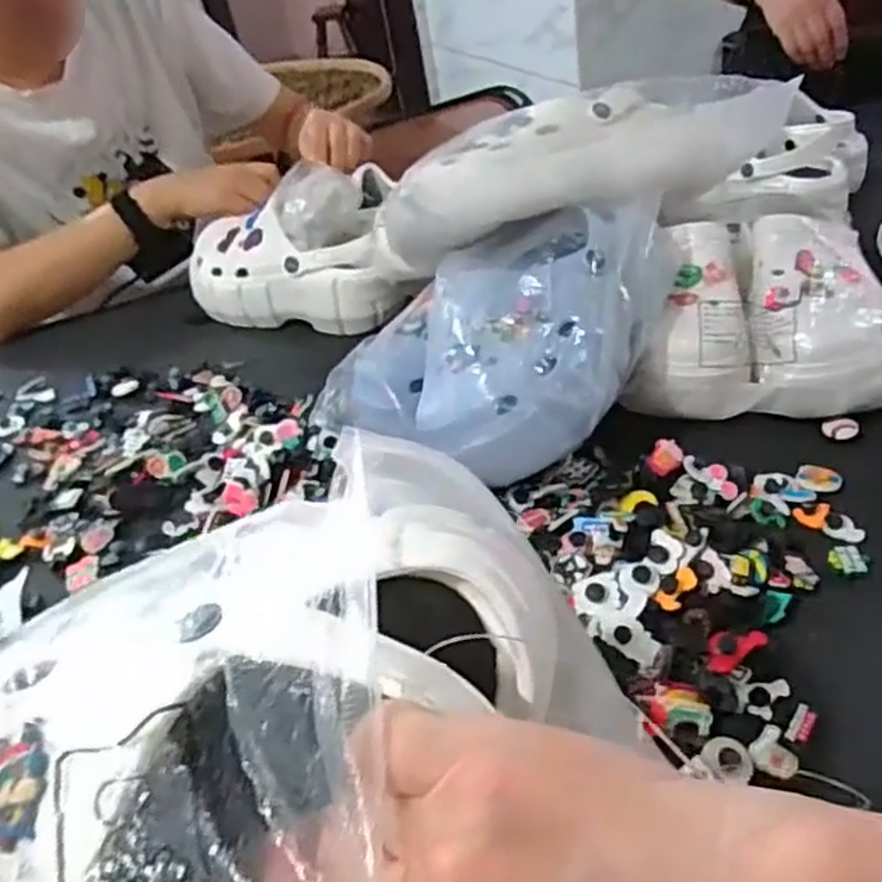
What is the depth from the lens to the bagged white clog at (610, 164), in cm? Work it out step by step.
Edges: (377, 218), (796, 91)
True span parallel to the image plane ≈ 36.2 cm
Span in pixels = √((796 - 377)² + (218 - 91)²) = 438 px
Focal length ≈ 810 px
Depth = focal length · true span / span in pixels = 810 · 36.2 / 438 = 66.9 cm
